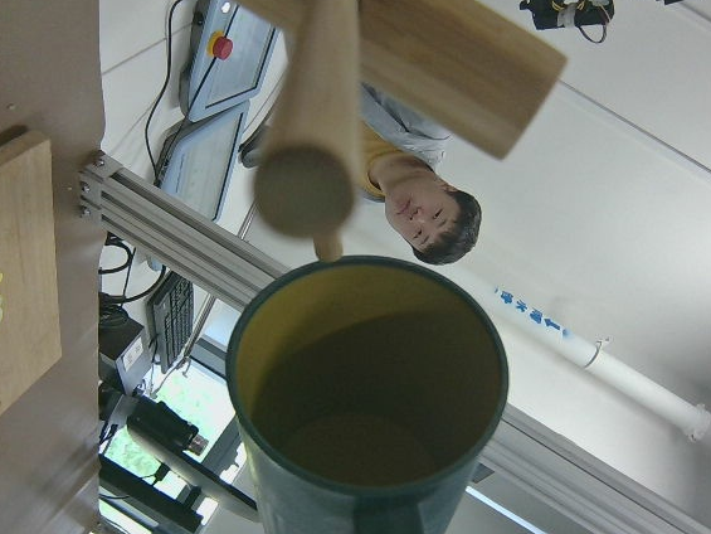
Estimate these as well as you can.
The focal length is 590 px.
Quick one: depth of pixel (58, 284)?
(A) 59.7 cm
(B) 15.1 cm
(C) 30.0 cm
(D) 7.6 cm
(A)

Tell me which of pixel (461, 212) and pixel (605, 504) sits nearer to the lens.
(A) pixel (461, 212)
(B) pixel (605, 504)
(B)

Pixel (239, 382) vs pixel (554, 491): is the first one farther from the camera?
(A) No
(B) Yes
(A)

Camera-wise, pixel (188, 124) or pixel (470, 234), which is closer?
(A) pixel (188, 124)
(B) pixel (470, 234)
(A)

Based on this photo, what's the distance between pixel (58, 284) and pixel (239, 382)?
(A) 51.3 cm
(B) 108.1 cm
(A)

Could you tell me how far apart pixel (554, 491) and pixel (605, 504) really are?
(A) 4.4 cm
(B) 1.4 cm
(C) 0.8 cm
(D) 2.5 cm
(A)

